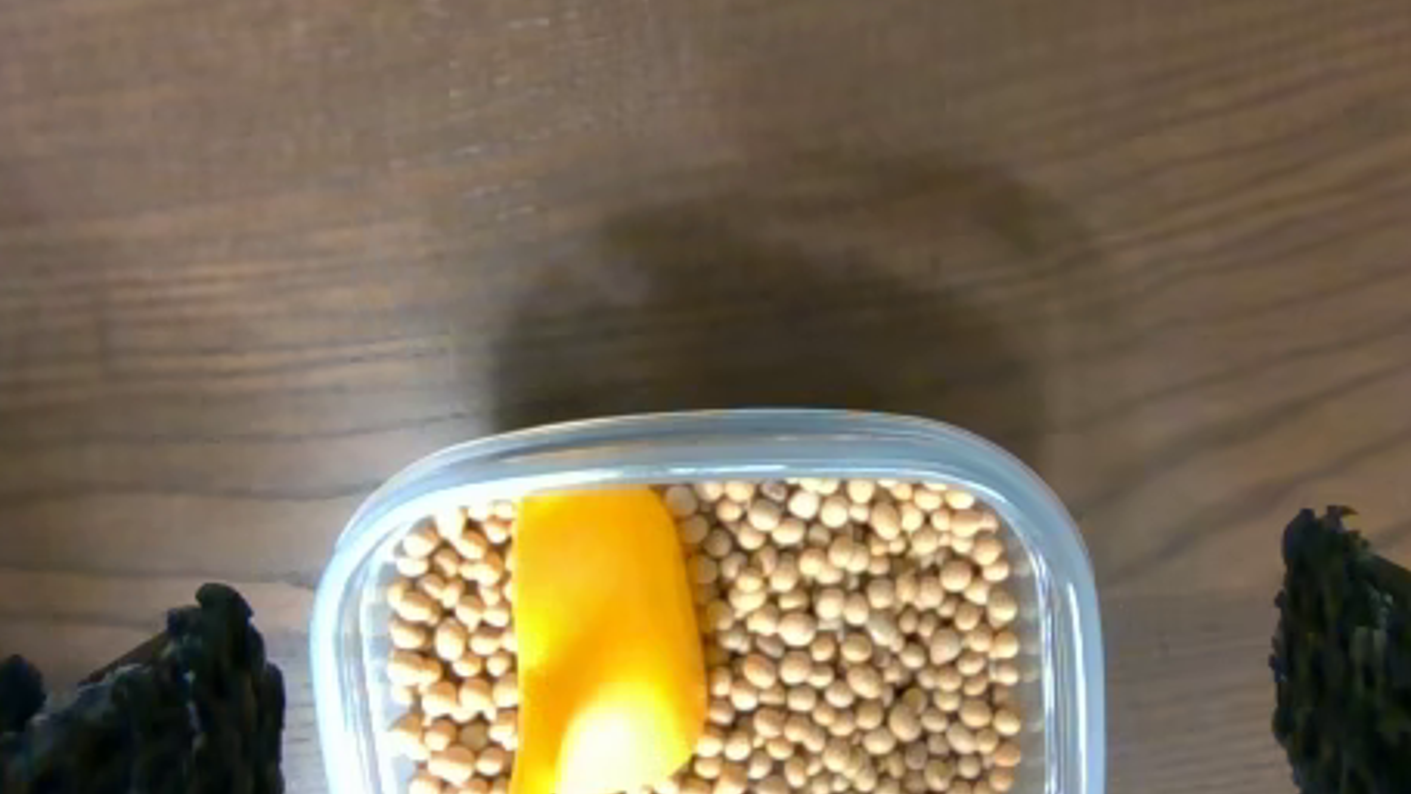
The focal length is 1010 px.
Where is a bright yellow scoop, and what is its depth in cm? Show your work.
Pixel: (606, 628)
Edge pixels: (518, 671), (701, 677)
Apparent span = sqrt((701 - 518)**2 + (677 - 671)**2) = 183 px
True span ~ 3.7 cm
Depth = focal length * true span / apparent span = 1010 * 3.7 / 183 = 20.4 cm
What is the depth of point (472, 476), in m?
0.199
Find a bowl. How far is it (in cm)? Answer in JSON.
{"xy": [662, 451], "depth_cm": 20.0}
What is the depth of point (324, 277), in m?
0.269
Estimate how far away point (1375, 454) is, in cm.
26.4
